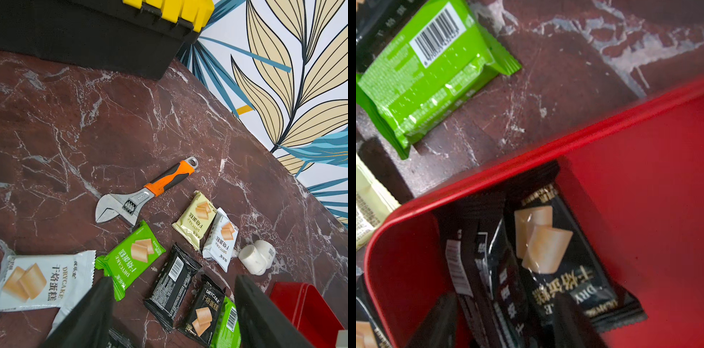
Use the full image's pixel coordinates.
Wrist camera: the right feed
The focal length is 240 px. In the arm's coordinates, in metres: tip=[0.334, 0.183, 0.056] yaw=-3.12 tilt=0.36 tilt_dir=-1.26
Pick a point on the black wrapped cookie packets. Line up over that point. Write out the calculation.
Black wrapped cookie packets: at (488, 253)
Spot straight below the gripper: (507, 285)
Gap right in the image ≈ -0.008 m
Gap up in the image ≈ 0.015 m
Image right, in the arm's axes = (cos(yaw), sin(yaw)) = (cos(-3.12), sin(-3.12)) = (-1.000, -0.022)
Image up, in the arm's axes = (-sin(yaw), cos(yaw)) = (0.022, -1.000)
Move = gap right × image right + gap up × image up = -0.008 × (-1.000, -0.022) + 0.015 × (0.022, -1.000) = (0.008, -0.015) m
Target = tip + move = (0.334, 0.183) + (0.008, -0.015) = (0.342, 0.168) m
Length of the move = √(0.008² + (-0.015)²) = 0.017 m
Lined up already (within 0.02 m)? 0.017 < 0.02, so yes
